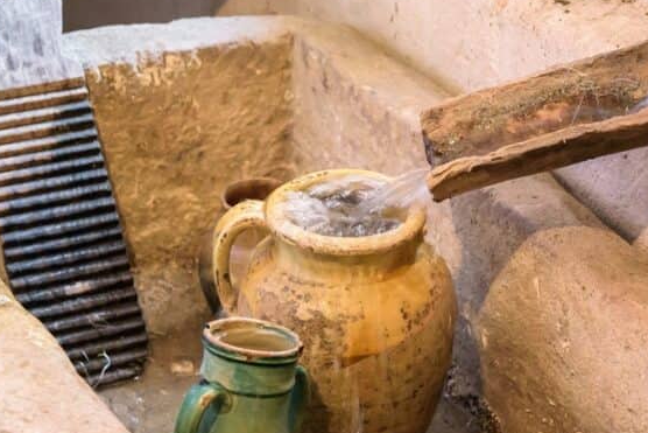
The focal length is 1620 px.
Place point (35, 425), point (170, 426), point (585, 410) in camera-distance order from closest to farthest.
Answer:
1. point (35, 425)
2. point (585, 410)
3. point (170, 426)

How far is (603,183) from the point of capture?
2911 millimetres

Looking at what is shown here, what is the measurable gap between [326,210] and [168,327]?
94 cm

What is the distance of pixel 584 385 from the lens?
2.66 m

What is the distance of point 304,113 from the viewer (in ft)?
12.0

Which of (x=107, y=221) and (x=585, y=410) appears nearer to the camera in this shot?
(x=585, y=410)

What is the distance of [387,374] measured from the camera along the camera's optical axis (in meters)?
2.68

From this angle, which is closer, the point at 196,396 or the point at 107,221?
the point at 196,396

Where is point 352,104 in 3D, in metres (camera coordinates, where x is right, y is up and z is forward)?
(0.06, 0.24, 3.40)

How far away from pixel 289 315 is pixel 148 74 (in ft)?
3.36

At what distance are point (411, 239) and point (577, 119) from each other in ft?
1.20

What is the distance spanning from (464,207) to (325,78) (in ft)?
2.06

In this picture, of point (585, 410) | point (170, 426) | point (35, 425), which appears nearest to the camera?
point (35, 425)

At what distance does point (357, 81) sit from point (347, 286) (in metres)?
0.84

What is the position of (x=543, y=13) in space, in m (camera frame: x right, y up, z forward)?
(0.42, 0.39, 3.07)

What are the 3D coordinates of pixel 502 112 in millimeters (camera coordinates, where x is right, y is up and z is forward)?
(303, 176, 2733)

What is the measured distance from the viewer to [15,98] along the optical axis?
11.0 feet

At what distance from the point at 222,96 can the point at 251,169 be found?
0.22m

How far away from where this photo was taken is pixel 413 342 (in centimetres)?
268

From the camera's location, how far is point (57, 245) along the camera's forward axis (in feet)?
10.9

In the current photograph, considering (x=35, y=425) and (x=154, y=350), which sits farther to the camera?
(x=154, y=350)

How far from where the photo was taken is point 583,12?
3049mm

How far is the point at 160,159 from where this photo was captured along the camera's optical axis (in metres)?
3.62
